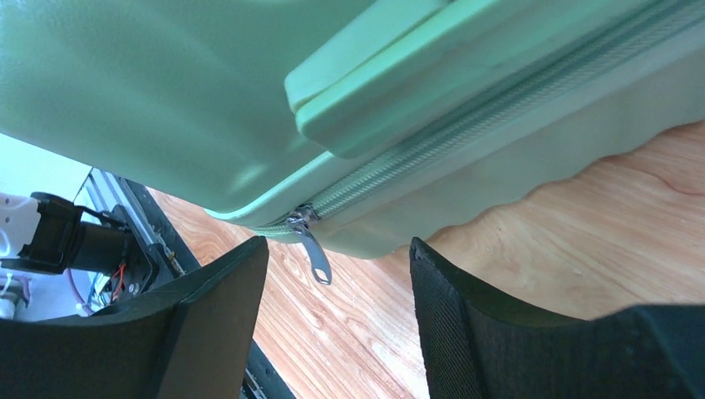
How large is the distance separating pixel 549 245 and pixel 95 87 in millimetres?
224

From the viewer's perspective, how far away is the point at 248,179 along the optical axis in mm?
132

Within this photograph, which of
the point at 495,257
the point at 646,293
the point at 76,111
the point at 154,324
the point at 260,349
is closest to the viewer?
the point at 154,324

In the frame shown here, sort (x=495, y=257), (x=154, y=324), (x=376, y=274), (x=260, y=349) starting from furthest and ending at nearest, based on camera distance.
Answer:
(x=260, y=349) → (x=376, y=274) → (x=495, y=257) → (x=154, y=324)

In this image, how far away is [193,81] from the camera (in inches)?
3.68

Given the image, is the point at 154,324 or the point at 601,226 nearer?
the point at 154,324

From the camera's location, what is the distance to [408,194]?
170 mm

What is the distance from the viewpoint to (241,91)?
99 mm

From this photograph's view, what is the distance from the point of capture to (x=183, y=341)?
3.02 inches

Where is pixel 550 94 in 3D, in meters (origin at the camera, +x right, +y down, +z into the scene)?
(0.064, -0.033, 0.113)

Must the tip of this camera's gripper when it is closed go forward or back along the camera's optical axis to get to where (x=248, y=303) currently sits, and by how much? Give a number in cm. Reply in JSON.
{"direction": "back", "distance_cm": 2.5}

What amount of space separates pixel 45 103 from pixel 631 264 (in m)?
0.250

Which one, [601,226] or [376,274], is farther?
[376,274]

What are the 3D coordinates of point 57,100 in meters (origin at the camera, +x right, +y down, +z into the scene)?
(-0.075, -0.025, 0.091)

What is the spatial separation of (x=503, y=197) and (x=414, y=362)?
0.392ft

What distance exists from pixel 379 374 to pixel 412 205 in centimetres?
13.1

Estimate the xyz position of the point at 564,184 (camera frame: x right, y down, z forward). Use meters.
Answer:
(0.129, -0.007, 0.213)

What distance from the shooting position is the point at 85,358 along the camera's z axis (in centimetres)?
5.1

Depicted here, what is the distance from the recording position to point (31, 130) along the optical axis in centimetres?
9.7

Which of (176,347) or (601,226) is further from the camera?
(601,226)

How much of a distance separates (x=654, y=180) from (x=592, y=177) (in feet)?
0.091

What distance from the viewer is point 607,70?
0.108m

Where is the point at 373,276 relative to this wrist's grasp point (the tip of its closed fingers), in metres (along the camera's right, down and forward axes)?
(0.024, 0.040, 0.120)

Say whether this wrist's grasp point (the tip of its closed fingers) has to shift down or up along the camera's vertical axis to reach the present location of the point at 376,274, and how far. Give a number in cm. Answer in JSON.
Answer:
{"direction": "down", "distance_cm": 3.8}

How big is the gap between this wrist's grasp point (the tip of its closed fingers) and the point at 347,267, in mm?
141

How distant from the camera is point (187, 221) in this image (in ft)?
1.458
